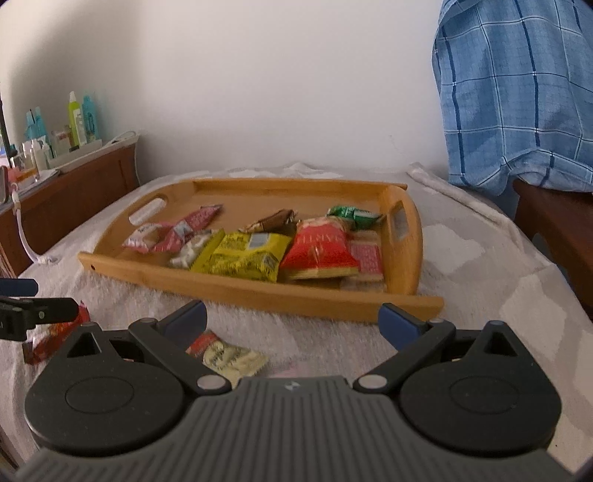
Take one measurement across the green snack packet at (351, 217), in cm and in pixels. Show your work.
Physical span: about 5.3 cm
Opposite edges: (328, 210), (374, 224)
Span in the image = sqrt((374 - 328)^2 + (224 - 210)^2) = 48 px
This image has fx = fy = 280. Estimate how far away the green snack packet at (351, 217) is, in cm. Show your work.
Distance = focal length * physical span / span in the image = 280 * 5.3 / 48 = 30.9 cm
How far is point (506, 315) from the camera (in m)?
0.180
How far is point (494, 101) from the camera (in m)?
0.394
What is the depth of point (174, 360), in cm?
6.4
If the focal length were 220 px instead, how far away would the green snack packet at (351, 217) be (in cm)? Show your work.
Distance = focal length * physical span / span in the image = 220 * 5.3 / 48 = 24.3 cm
